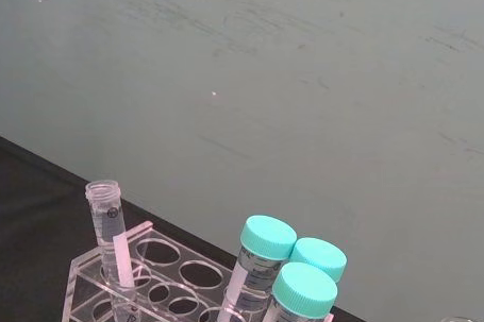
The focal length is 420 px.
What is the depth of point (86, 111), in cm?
83.8
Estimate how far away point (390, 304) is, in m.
0.803
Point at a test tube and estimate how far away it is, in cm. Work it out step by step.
Pixel: (103, 196)
Endpoints: (102, 267), (130, 261)
Size in pixels = √((130 − 102)² + (267 − 261)²) = 29 px
Real size ≈ 1.6 cm
Depth = focal length × real size / size in pixels = 420 × 1.6 / 29 = 23.2 cm
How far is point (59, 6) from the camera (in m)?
0.773
